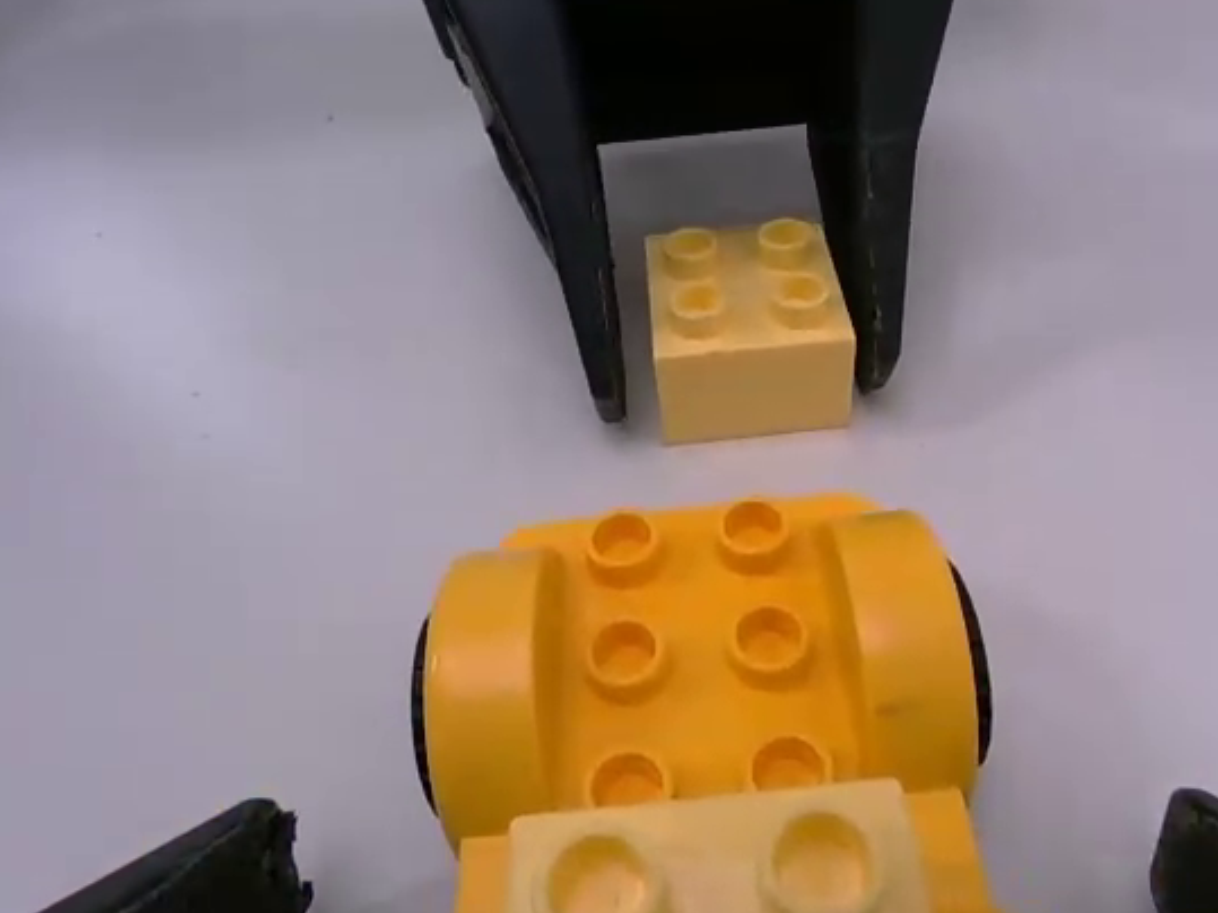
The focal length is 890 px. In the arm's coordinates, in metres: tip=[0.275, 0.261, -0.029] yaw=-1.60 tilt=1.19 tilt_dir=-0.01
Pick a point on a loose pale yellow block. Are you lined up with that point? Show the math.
Loose pale yellow block: at (755, 389)
Going straight down, the gripper lands at: (725, 846)
Offset right in the picture ~ 0.005 m
Offset up in the picture ~ 0.076 m
Picture right, in the arm's axes = (cos(yaw), sin(yaw)) = (cos(-1.60), sin(-1.60)) = (-0.029, -1.000)
Picture up, in the arm's axes = (-sin(yaw), cos(yaw)) = (1.000, -0.029)
Move = offset right * picture right + offset up * picture up = 0.005 * (-0.029, -1.000) + 0.076 * (1.000, -0.029) = (0.076, -0.007) m
Goal = tip + move = (0.275, 0.261) + (0.076, -0.007) = (0.351, 0.254) m
Distance to move = sqrt(0.076**2 + (-0.007)**2) = 0.076 m
Lined up (within 0.02 m)? 0.076 >= 0.02, so no
